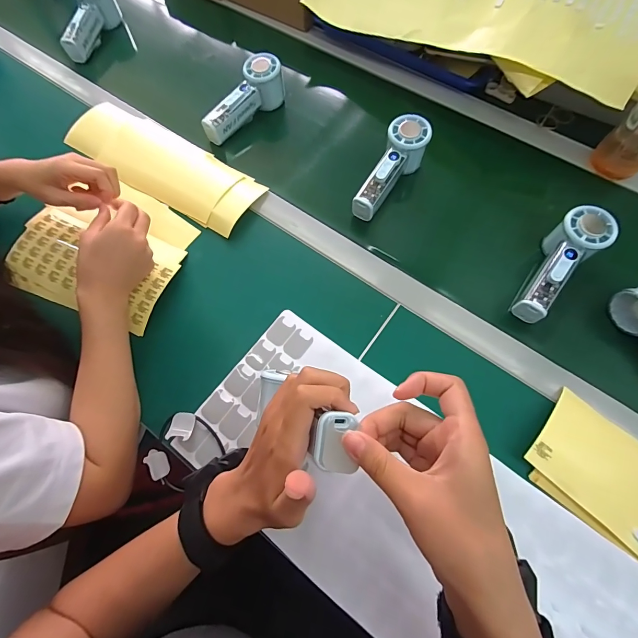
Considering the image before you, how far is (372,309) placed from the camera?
451mm

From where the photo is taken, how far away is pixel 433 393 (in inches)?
9.58

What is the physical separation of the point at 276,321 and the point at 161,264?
0.558 feet

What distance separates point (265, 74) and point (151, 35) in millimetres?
388

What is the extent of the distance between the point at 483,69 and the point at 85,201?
2.011ft

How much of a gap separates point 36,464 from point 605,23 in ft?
2.761

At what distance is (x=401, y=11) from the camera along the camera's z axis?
20.77 inches

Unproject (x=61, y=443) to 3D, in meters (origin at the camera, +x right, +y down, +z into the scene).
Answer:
(-0.231, 0.111, 0.314)

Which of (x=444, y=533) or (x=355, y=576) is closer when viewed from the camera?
(x=444, y=533)

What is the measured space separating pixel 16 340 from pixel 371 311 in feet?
1.219

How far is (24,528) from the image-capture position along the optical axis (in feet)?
0.914

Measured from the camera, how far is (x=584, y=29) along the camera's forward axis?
0.465 metres

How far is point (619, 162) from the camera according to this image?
491 millimetres

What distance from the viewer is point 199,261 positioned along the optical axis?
46.2cm

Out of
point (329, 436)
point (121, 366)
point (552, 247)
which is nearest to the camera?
point (329, 436)

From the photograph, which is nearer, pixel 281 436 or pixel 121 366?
pixel 281 436

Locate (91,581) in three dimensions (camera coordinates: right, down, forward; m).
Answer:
(-0.194, 0.222, 0.301)

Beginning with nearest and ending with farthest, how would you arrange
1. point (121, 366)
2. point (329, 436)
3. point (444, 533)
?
point (444, 533)
point (329, 436)
point (121, 366)

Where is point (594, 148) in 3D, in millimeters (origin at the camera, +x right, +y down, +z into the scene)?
(396, -246, 519)

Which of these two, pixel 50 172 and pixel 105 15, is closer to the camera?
pixel 50 172

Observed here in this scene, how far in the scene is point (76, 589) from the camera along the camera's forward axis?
0.300m

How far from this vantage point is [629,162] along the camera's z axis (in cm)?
48.4

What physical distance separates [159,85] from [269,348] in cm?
72.5
